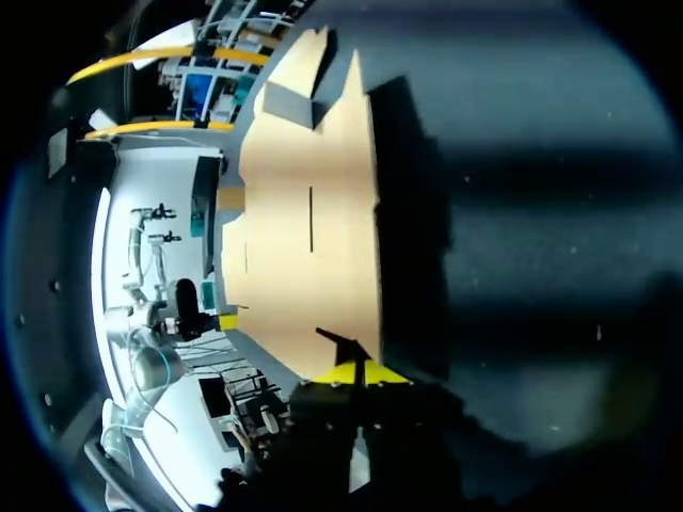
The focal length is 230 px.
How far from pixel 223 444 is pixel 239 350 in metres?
3.382

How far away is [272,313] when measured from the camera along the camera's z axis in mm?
198

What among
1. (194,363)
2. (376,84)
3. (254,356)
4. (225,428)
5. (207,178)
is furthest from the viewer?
(225,428)

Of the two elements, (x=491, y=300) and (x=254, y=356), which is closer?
(x=491, y=300)

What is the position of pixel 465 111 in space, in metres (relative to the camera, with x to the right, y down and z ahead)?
(0.041, -0.061, 0.060)

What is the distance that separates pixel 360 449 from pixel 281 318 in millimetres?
124

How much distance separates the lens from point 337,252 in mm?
114

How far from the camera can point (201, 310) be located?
2357 millimetres

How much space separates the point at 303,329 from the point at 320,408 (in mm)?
94

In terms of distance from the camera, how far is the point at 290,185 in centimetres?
15.9

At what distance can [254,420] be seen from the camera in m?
2.076

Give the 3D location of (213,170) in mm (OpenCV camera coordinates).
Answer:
(-930, -676, 1120)

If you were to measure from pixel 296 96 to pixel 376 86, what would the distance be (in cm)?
7.3

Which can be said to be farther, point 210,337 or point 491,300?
point 210,337

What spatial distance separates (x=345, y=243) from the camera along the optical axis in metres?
0.109

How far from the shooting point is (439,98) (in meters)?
0.067

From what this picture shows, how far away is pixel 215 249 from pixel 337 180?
736 mm

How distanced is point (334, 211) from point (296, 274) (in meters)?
0.058

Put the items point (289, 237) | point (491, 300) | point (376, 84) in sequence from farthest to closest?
1. point (289, 237)
2. point (376, 84)
3. point (491, 300)

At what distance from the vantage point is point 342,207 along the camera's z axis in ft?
0.366

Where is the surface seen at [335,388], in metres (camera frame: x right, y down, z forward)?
(-0.008, 0.042, 0.075)

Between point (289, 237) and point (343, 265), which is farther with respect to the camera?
point (289, 237)

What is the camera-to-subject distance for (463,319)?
69mm
